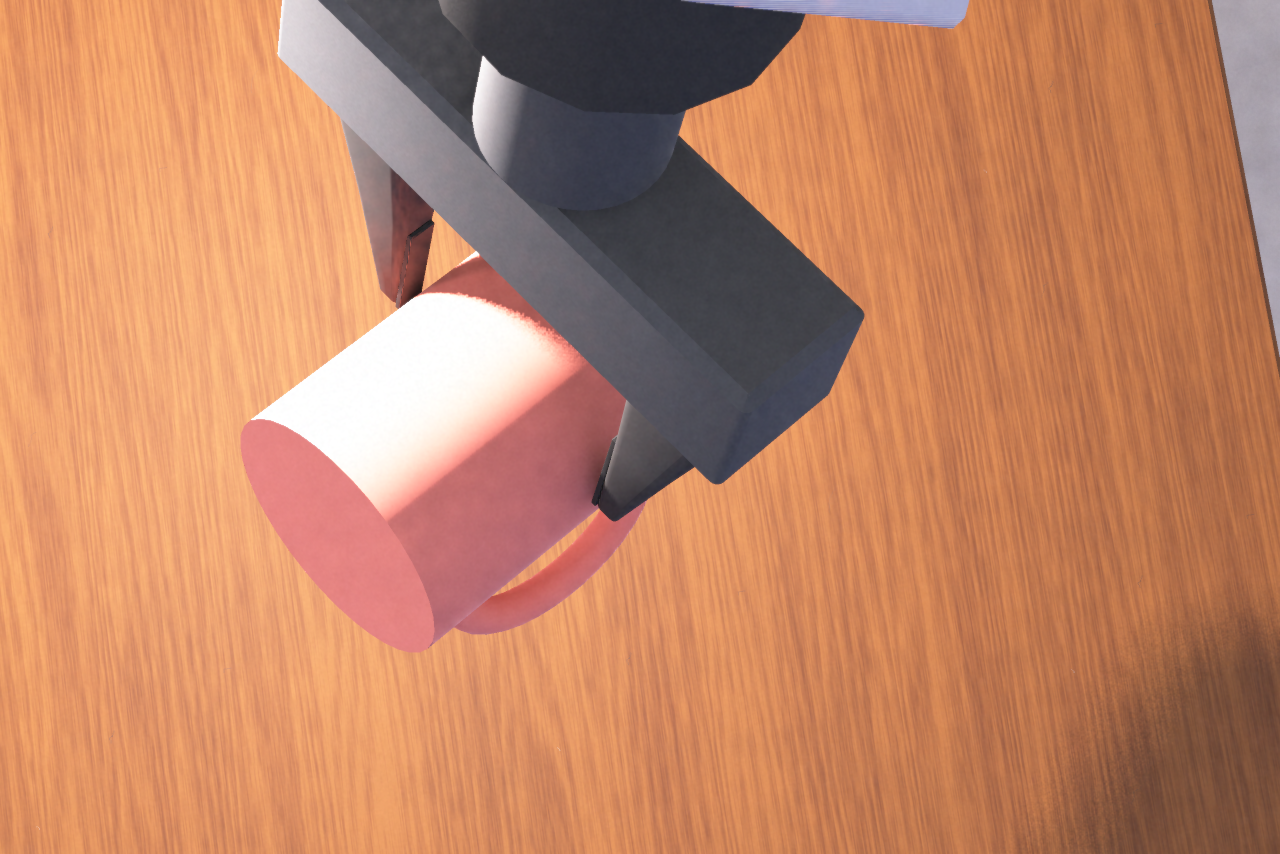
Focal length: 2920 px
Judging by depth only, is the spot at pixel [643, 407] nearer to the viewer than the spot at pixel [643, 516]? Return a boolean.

true

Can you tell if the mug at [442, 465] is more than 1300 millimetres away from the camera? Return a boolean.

false

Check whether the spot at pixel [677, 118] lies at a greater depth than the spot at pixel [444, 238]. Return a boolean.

false

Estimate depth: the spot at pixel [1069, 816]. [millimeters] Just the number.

986

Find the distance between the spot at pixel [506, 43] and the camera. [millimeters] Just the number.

543

